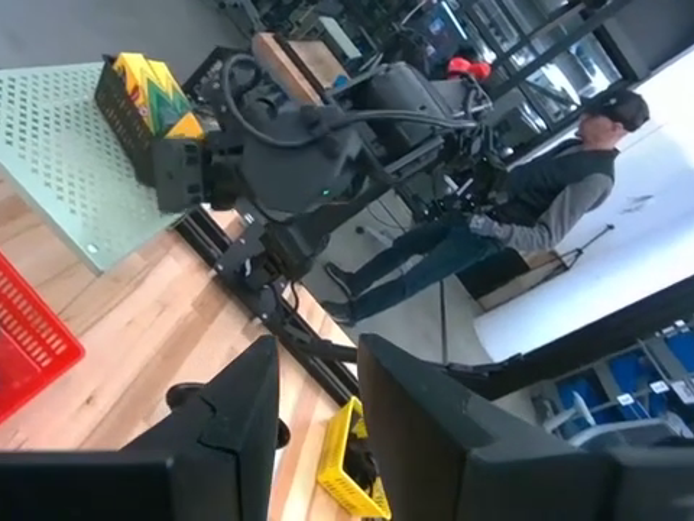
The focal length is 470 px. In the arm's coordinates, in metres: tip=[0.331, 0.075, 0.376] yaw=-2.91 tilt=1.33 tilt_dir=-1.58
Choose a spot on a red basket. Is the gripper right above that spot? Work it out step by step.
Red basket: at (35, 352)
Where the gripper would land: below the picture
Offset right in the picture ≈ 0.006 m
Offset up in the picture ≈ 0.228 m
Picture right, in the arm's axes = (cos(yaw), sin(yaw)) = (cos(-2.91), sin(-2.91)) = (-0.973, -0.230)
Picture up, in the arm's axes = (-sin(yaw), cos(yaw)) = (0.230, -0.973)
Move = offset right × picture right + offset up × picture up = 0.006 × (-0.973, -0.230) + 0.228 × (0.230, -0.973) = (0.047, -0.223) m
New position = tip + move = (0.331, 0.075) + (0.047, -0.223) = (0.378, -0.148) m
Length of the move = √(0.047² + (-0.223)²) = 0.228 m
Lined up (within 0.02 m)? 0.228 ≥ 0.02, so no
